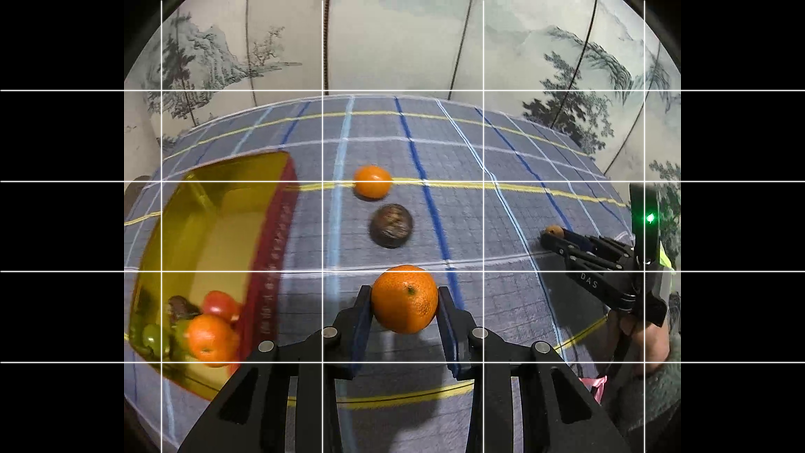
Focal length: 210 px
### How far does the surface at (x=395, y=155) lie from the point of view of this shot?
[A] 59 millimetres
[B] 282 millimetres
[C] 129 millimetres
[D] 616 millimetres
[B]

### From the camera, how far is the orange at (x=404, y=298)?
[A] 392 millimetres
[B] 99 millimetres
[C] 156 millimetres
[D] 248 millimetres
[B]

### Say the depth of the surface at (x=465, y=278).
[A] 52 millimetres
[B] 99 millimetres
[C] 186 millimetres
[C]

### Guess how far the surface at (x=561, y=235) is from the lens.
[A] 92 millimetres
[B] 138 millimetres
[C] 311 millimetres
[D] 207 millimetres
[D]

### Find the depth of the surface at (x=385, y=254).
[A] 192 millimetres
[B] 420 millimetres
[A]

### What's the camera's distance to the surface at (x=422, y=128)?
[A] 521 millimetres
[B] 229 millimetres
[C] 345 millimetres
[C]

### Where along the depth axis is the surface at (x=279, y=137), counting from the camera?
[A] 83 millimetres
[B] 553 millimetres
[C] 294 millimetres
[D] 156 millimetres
[C]

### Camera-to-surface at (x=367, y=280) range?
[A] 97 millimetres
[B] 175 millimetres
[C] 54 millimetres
[B]

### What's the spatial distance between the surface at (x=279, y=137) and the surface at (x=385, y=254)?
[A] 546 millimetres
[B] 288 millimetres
[B]

